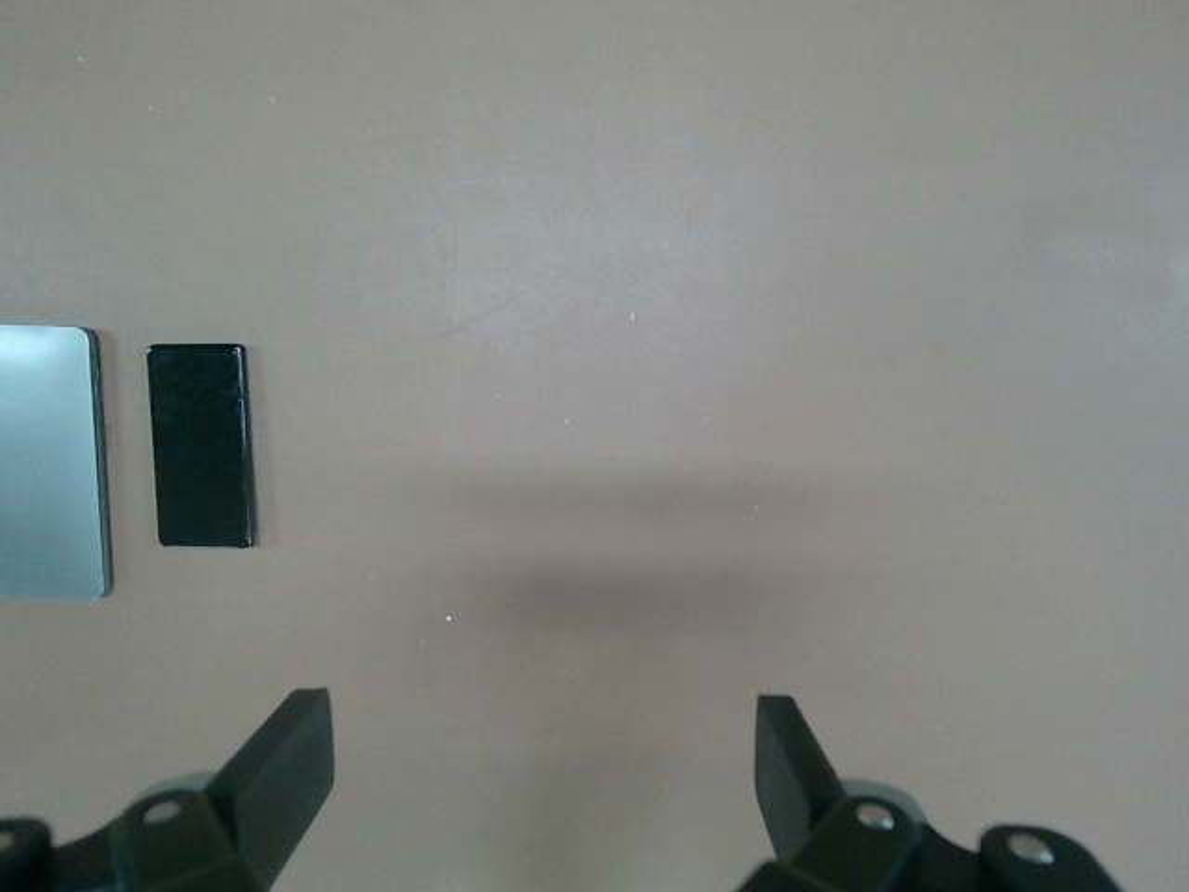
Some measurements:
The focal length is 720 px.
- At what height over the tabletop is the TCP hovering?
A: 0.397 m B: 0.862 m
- A
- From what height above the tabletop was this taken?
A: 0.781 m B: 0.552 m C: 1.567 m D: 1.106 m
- B
